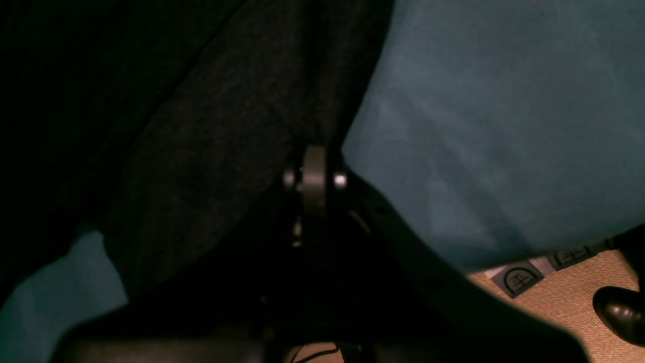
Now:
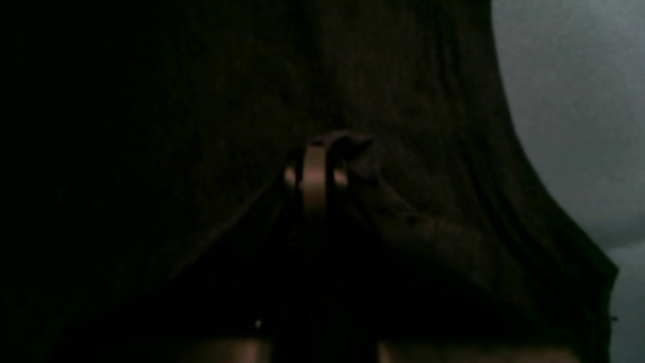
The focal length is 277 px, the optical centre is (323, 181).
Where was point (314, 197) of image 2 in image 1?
moved
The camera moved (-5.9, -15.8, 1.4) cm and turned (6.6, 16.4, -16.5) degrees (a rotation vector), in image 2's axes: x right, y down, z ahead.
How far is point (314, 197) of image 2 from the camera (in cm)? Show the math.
In image 1: it moved, so can't triangulate
Estimated depth: about 9.4 cm
